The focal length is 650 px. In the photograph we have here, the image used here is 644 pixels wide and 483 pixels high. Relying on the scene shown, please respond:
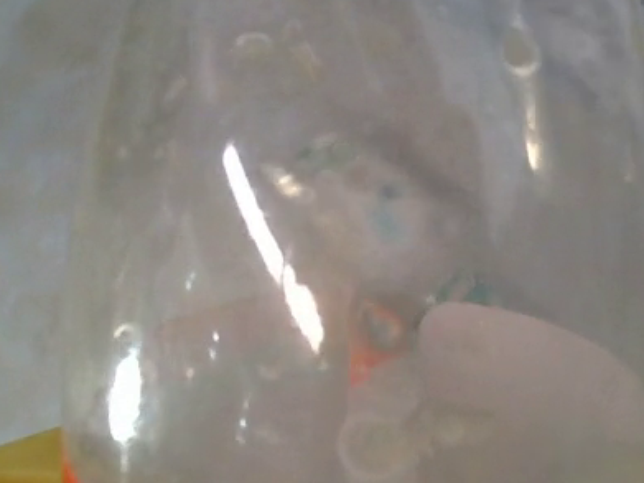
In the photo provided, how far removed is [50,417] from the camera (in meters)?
0.33

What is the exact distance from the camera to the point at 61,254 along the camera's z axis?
366 mm

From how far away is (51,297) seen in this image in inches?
14.00

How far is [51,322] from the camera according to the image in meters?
0.35

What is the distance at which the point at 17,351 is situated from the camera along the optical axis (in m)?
0.34

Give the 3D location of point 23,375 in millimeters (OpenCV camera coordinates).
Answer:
(-148, 66, 338)

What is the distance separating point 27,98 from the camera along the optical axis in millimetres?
415

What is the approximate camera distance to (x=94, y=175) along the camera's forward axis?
38.7 centimetres

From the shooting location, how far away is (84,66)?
428 millimetres

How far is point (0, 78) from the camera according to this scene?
42.2 centimetres

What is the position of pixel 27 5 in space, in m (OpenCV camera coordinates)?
(-0.205, -0.164, 0.451)

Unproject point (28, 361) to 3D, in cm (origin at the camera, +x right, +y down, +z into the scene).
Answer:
(-14.7, 6.0, 34.1)
